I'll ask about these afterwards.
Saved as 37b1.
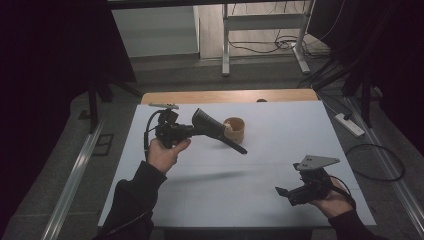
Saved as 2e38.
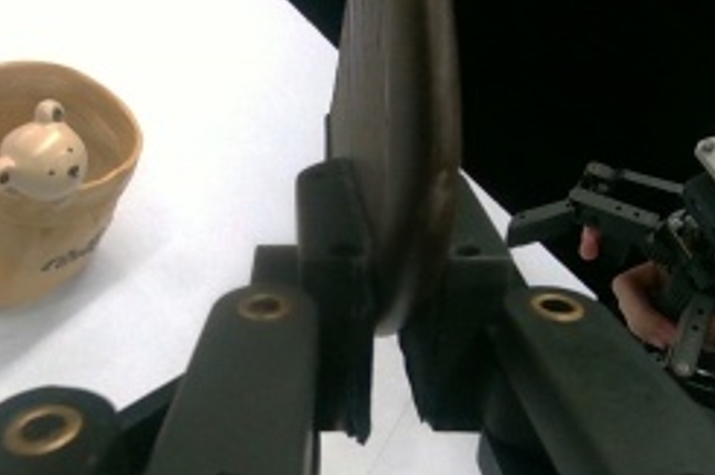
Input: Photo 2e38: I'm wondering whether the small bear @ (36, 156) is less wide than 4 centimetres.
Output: yes
